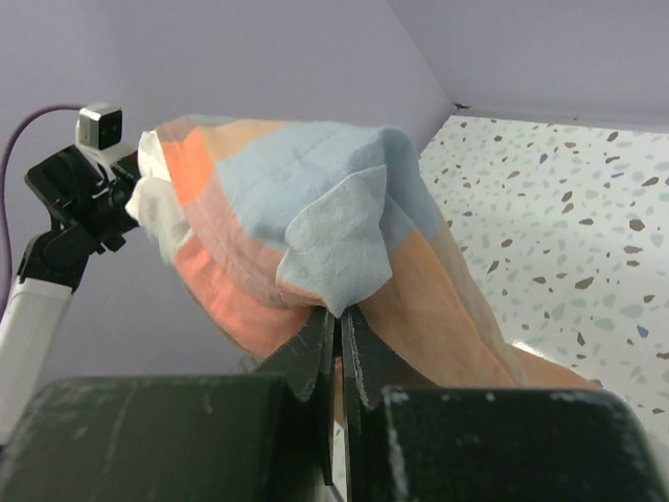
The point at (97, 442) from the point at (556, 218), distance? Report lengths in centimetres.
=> 68.8 cm
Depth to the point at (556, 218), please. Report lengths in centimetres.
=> 62.2 cm
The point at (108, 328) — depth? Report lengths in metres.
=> 0.793 m
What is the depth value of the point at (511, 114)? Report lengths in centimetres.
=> 81.2 cm
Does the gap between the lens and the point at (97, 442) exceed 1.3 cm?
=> yes
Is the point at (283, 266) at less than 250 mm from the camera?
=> yes
